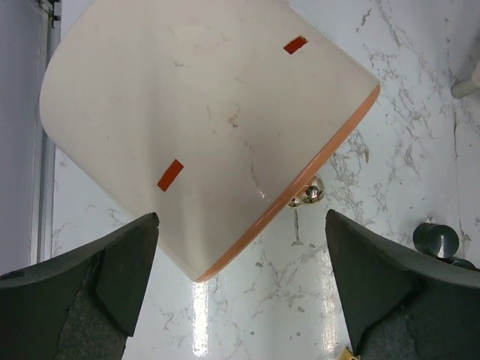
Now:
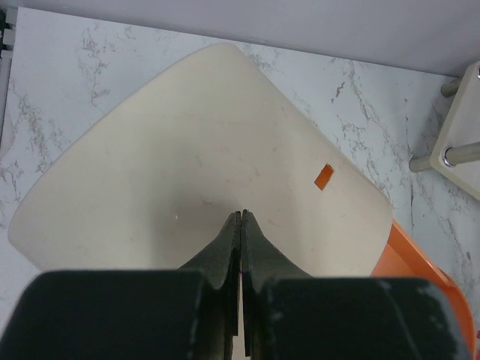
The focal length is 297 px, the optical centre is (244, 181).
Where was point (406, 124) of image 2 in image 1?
[447, 46]
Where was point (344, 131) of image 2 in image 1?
[372, 60]
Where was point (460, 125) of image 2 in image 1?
out of view
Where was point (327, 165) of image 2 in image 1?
[300, 37]
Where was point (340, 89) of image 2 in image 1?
[366, 17]
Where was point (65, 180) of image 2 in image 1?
[68, 53]
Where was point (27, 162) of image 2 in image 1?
hidden
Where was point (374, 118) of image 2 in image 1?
[407, 43]
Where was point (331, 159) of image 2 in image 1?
[307, 33]
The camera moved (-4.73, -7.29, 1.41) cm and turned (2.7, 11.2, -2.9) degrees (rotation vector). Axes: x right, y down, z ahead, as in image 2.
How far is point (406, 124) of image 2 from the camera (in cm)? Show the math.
Match in image 1: (447, 46)
Lens distortion: small
With the camera's turn undone = (447, 46) rotated by (-2.7, -11.2, 2.9) degrees = (374, 83)
Parallax in y = 83 − 124 = -41 px
Pixels from centre = 83 − 181 = -98 px
Depth = (focal length × move down − pixels from centre × move ahead) ÷ parallax = (297 × (-7.29) − (-98) × 1.41) ÷ (-41) = (-2165.13 − (-138.18)) ÷ (-41) = -2026.95 ÷ (-41) = 49.4 cm
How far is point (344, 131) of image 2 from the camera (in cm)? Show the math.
Match in image 1: (372, 60)
Lens distortion: small
With the camera's turn undone = (372, 60) rotated by (-2.7, -11.2, 2.9) degrees = (311, 88)
Parallax in y = 88 − 131 = -43 px
Pixels from centre = 88 − 181 = -93 px
Depth = (focal length × move down − pixels from centre × move ahead) ÷ parallax = (297 × (-7.29) − (-93) × 1.41) ÷ (-43) = (-2165.13 − (-131.13)) ÷ (-43) = -2034 ÷ (-43) = 47.3 cm
